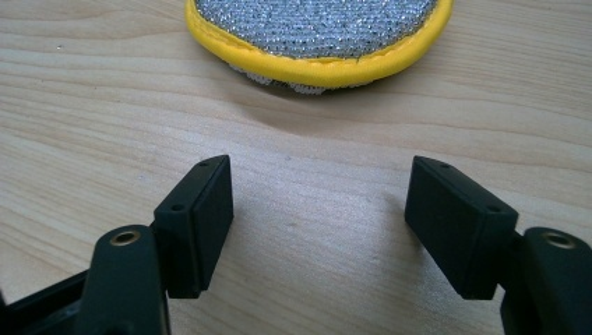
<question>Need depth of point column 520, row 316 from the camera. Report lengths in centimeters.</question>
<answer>Approximately 6.0 cm.</answer>
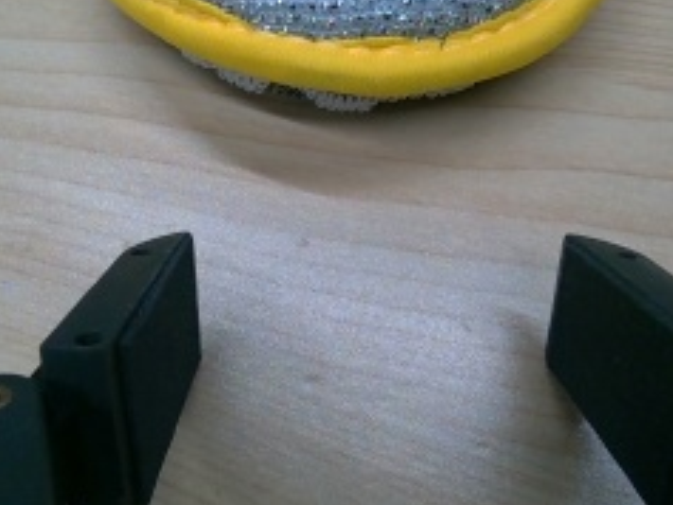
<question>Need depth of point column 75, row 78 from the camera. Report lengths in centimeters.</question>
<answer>Approximately 13.9 cm.</answer>
